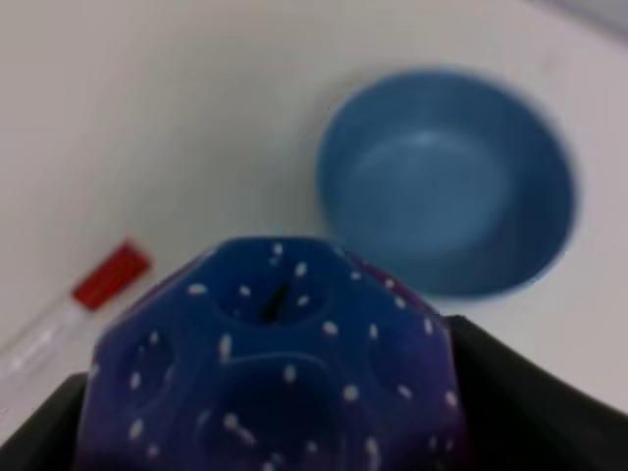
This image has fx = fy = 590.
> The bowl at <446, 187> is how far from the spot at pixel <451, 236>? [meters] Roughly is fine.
0.03
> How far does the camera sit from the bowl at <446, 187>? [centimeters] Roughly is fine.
33
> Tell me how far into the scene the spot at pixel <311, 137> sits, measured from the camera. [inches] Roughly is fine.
13
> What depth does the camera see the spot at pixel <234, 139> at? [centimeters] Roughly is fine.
34
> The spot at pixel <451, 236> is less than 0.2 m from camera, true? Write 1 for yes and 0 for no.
0
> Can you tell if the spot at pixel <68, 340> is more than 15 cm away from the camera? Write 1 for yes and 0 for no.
1
